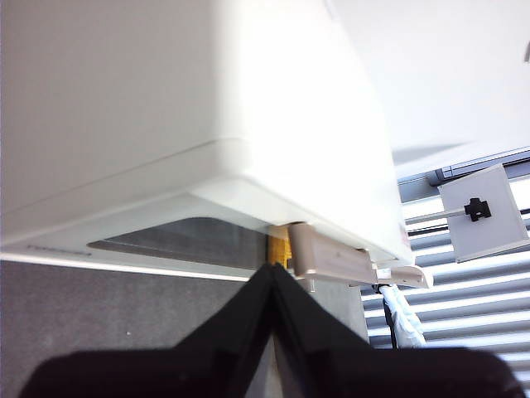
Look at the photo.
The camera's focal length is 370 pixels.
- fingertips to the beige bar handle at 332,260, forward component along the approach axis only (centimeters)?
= 8.6
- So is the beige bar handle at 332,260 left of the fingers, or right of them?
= right
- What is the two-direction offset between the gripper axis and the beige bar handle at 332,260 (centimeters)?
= 3.4 to the right / 3.8 down
